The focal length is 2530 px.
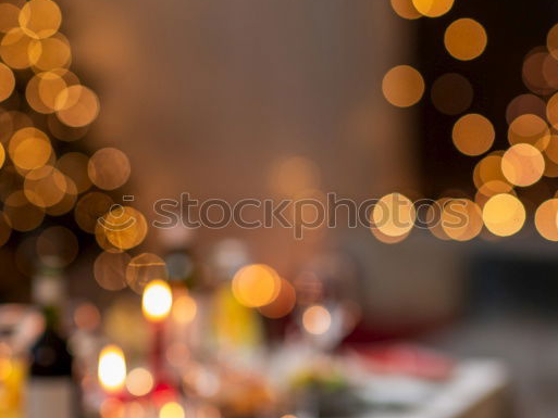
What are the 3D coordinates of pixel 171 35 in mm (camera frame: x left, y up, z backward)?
(485, 784, -11407)

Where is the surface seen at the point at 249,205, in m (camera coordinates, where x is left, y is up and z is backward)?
(0.13, 0.01, -11.35)

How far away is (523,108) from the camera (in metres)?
10.7

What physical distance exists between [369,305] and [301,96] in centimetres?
198

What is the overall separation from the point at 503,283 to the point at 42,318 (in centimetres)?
631

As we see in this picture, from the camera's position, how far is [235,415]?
12.5 ft

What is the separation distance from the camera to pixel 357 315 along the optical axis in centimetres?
904

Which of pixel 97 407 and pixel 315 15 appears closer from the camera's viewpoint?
pixel 97 407

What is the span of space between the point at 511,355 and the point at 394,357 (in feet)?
10.4

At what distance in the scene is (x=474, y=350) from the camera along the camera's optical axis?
8.74 meters

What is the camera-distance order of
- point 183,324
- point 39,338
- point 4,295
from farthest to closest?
point 4,295 > point 183,324 > point 39,338

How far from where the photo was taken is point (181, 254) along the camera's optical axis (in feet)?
14.0

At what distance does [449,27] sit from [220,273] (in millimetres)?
6498

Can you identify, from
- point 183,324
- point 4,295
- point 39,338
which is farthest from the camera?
point 4,295

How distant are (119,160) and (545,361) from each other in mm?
3099

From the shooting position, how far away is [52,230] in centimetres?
1007

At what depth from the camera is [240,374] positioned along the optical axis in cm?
402

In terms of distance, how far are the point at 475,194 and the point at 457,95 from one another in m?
0.48

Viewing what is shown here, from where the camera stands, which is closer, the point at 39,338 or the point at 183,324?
the point at 39,338

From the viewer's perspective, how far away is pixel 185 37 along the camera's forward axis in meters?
11.4

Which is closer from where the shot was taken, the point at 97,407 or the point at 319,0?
the point at 97,407

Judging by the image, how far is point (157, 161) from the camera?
11427 mm

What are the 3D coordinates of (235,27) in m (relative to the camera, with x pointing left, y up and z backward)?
(0.19, 0.81, -11.34)
